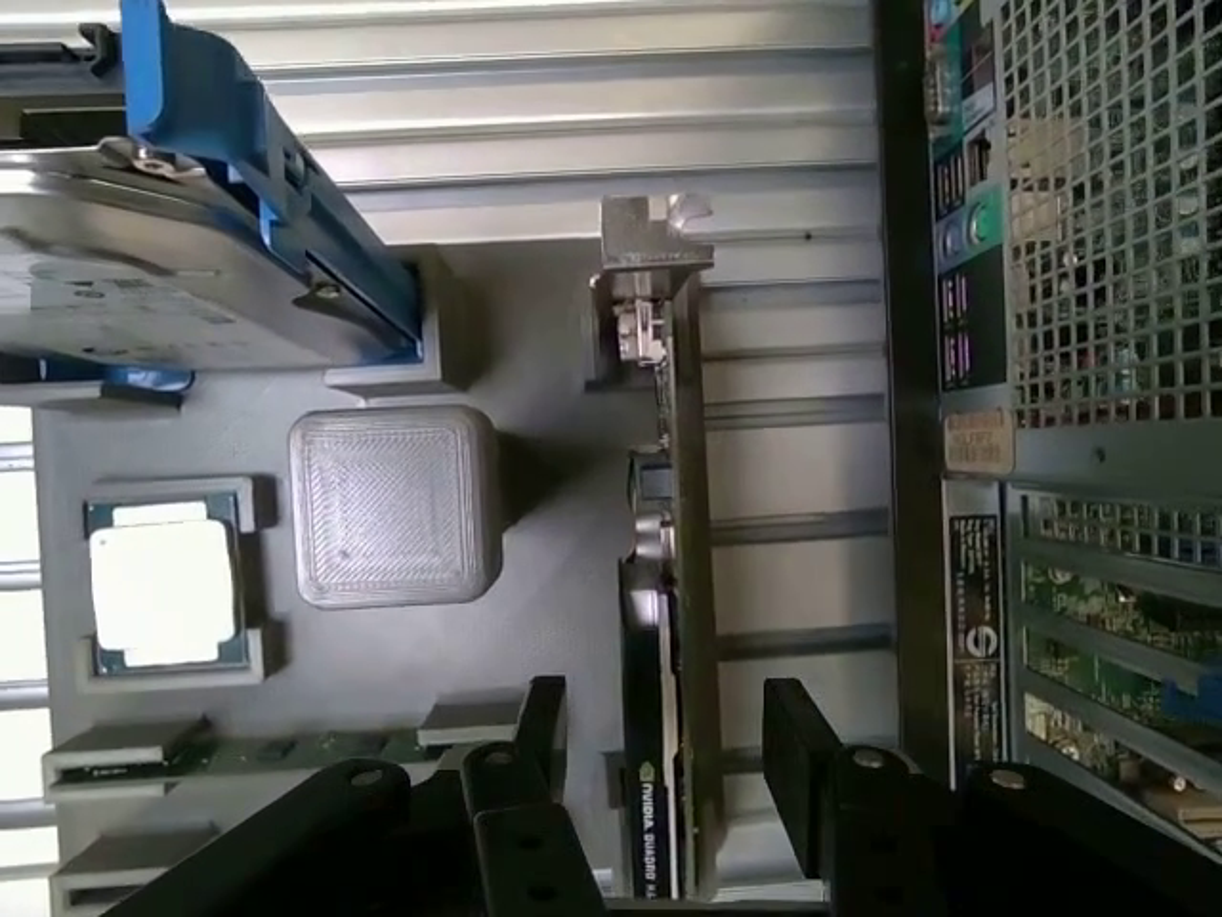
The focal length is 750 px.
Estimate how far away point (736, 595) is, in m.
0.25
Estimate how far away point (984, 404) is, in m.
0.21
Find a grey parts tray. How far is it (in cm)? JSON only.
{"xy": [526, 381], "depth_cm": 24.5}
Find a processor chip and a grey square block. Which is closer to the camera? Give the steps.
Processor chip: at (167, 583), depth: about 22.5 cm
Grey square block: at (398, 507), depth: about 10.5 cm
Depths: 10.5 < 22.5
Closer: grey square block
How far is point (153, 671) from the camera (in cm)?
23.1
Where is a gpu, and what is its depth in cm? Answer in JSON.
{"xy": [667, 631], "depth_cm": 17.3}
